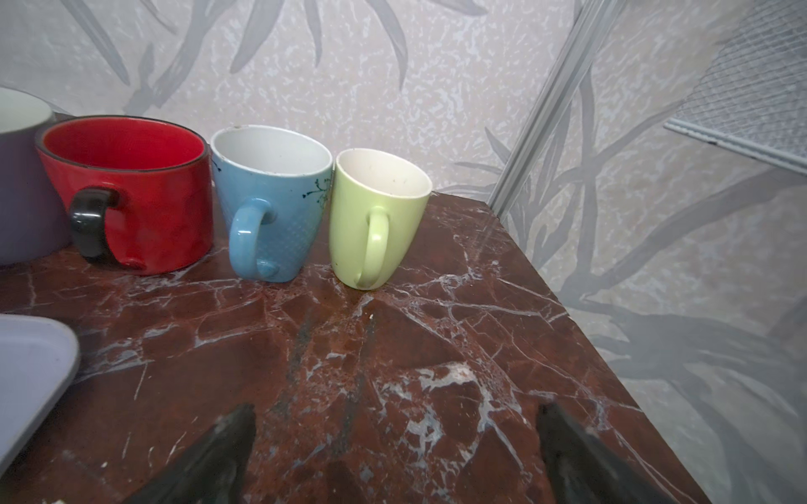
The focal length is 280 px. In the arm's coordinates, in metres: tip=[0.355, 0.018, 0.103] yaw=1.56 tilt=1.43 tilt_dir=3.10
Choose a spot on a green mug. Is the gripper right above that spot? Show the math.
Green mug: pixel (375, 209)
Where the gripper would land: below the picture
Gap right in the picture: about -0.010 m
Gap up in the picture: about 0.137 m
Picture right, in the arm's axes = (cos(yaw), sin(yaw)) = (cos(1.56), sin(1.56)) = (0.011, 1.000)
Picture up, in the arm's axes = (-sin(yaw), cos(yaw)) = (-1.000, 0.011)
Move = gap right * picture right + gap up * picture up = -0.010 * (0.011, 1.000) + 0.137 * (-1.000, 0.011) = (-0.137, -0.008) m
Goal = tip + move = (0.355, 0.018) + (-0.137, -0.008) = (0.218, 0.010) m
Length of the move = sqrt((-0.137)^2 + (-0.008)^2) = 0.137 m
Lined up (within 0.02 m)? 0.137 >= 0.02, so no
